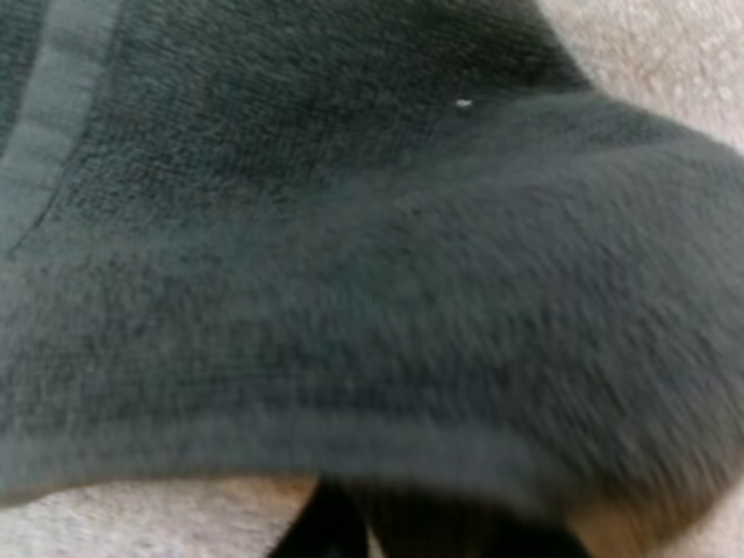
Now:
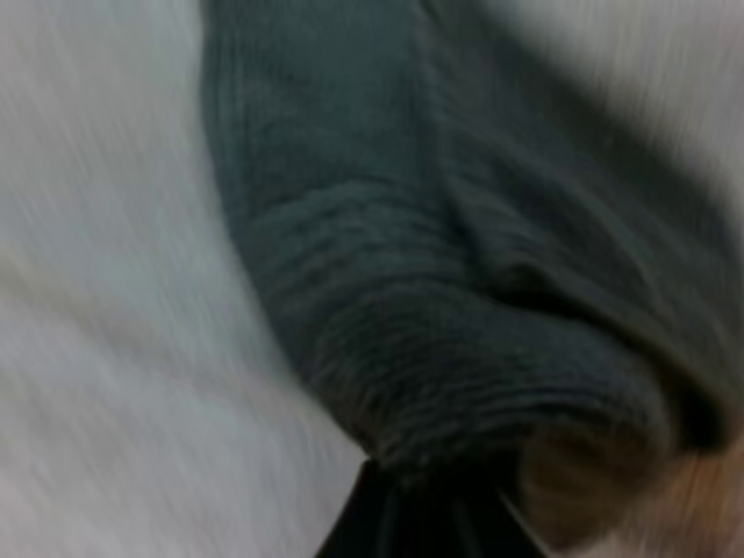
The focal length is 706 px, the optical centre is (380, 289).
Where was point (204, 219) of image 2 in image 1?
out of view
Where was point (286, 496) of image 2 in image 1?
out of view
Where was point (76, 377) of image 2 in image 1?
out of view
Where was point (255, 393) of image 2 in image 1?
out of view
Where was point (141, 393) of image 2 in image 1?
out of view
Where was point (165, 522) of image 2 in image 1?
out of view
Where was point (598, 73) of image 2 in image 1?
out of view
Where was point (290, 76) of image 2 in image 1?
out of view
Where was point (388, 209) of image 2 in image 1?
out of view
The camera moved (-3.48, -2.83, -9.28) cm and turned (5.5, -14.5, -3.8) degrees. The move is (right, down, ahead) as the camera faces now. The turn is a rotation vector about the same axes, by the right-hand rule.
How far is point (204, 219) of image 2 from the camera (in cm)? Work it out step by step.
In image 1: out of view, so can't triangulate
Estimated depth: about 30.9 cm
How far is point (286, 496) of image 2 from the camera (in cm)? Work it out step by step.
In image 1: out of view, so can't triangulate
Estimated depth: about 29.6 cm
